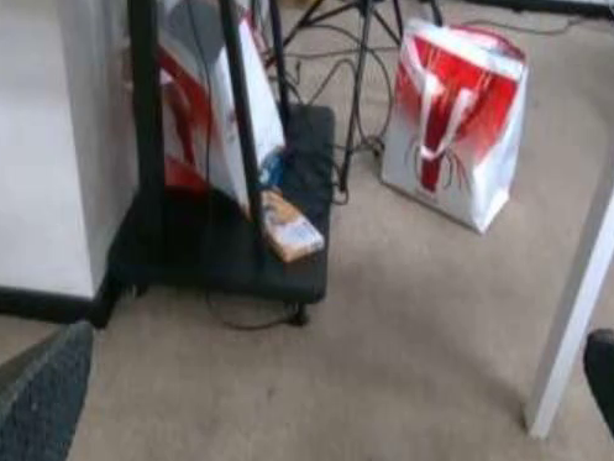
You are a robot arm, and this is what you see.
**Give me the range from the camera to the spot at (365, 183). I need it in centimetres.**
The camera is 163.2 cm from the spot at (365, 183).

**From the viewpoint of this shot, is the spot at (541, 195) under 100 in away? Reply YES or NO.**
YES

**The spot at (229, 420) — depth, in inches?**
Roughly 39.2 in.

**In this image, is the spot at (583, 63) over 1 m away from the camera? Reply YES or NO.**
YES

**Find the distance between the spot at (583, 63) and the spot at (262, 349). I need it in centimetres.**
About 196.0 cm apart.

